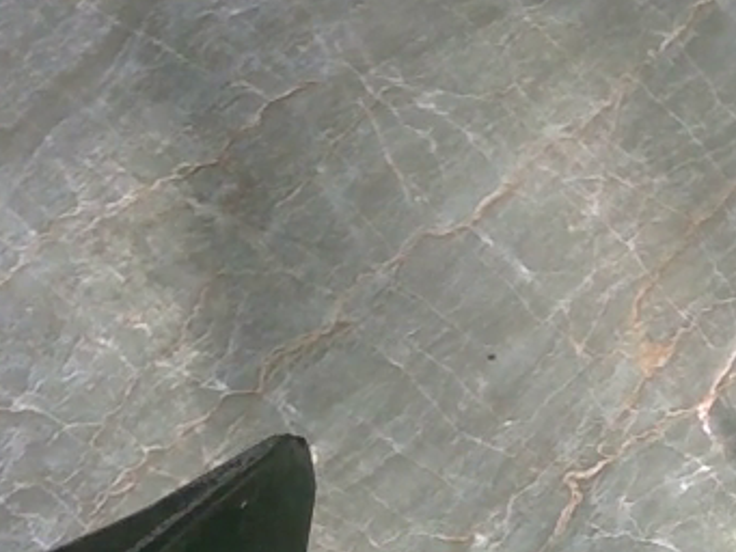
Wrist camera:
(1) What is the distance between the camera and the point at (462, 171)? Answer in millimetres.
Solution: Around 262 millimetres
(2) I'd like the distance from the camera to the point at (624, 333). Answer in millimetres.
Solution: Around 277 millimetres
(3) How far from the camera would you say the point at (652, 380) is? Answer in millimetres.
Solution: Around 281 millimetres
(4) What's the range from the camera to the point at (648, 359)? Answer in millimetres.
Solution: Around 279 millimetres
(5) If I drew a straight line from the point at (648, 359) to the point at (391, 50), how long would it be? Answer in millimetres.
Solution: Around 119 millimetres
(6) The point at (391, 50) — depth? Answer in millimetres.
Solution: Around 253 millimetres
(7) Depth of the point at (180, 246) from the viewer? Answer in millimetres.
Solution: Around 260 millimetres
